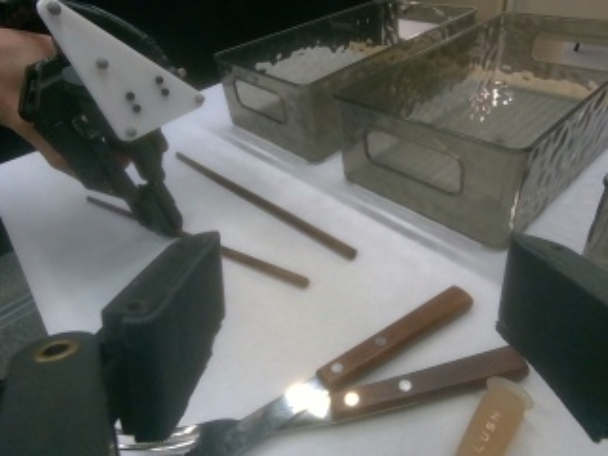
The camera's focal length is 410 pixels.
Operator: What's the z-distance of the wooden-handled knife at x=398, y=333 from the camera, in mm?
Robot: Somewhere near 219 mm.
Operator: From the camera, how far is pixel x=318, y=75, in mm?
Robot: 533 mm from the camera.
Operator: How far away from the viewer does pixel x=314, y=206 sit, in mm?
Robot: Close to 339 mm.
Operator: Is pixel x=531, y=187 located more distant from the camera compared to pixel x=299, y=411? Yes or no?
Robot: yes
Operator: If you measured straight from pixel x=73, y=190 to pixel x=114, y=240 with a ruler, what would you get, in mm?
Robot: About 110 mm apart.
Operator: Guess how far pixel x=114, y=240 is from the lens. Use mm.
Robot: Roughly 343 mm from the viewpoint.
